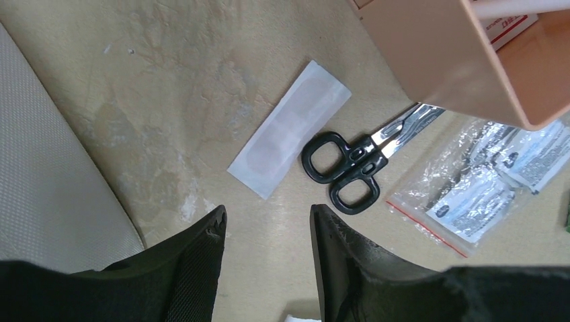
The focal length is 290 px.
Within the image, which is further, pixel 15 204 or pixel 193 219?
pixel 193 219

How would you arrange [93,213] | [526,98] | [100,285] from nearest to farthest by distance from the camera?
[100,285], [526,98], [93,213]

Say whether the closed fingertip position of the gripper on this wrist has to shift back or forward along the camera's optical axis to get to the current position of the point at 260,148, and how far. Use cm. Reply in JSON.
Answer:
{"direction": "forward", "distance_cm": 3.9}

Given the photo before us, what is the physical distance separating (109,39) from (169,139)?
6.4 cm

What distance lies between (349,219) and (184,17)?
0.167 meters

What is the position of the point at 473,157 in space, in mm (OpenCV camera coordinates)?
(126, -4, 197)

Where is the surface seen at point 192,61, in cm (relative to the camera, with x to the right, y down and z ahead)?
(-5.7, -6.0, 16.8)

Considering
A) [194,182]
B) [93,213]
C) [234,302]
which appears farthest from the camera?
[234,302]

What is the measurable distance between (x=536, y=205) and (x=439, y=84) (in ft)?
0.523

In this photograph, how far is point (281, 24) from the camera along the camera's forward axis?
6.51 inches

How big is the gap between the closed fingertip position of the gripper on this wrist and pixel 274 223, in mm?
60

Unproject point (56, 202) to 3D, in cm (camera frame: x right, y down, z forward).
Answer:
(-11.7, 1.9, 14.4)

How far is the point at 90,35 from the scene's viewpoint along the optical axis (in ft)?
0.525

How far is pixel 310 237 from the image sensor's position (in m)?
0.212

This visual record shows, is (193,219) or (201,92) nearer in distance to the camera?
(201,92)

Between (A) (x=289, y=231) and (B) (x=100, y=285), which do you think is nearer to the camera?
(B) (x=100, y=285)

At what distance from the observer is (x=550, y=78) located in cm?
12.0

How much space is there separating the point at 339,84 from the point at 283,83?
0.112 feet

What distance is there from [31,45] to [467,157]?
276mm

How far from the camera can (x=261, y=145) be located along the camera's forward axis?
0.611 feet

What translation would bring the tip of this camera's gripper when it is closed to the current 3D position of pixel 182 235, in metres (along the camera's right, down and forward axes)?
(-0.030, 0.000, -0.047)

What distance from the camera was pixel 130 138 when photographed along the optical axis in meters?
0.180

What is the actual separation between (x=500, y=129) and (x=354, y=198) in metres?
0.106

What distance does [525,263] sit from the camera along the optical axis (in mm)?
236

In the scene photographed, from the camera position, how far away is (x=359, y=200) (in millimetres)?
205

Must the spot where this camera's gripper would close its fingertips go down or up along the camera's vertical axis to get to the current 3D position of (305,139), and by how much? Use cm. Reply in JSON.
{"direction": "up", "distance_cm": 4.0}

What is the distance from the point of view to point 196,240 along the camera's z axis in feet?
0.315
